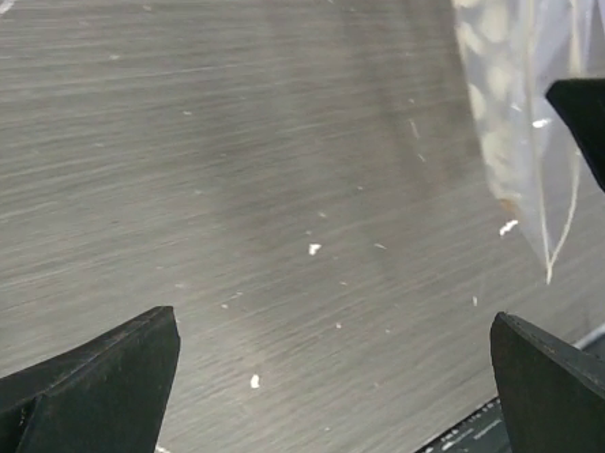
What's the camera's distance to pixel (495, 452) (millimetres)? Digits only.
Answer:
483
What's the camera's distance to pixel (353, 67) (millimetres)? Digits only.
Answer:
444
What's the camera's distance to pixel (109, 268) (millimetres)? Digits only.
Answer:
327
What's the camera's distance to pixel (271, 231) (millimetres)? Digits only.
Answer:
388
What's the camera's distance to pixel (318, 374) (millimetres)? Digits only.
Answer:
394
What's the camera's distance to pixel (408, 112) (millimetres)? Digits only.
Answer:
472
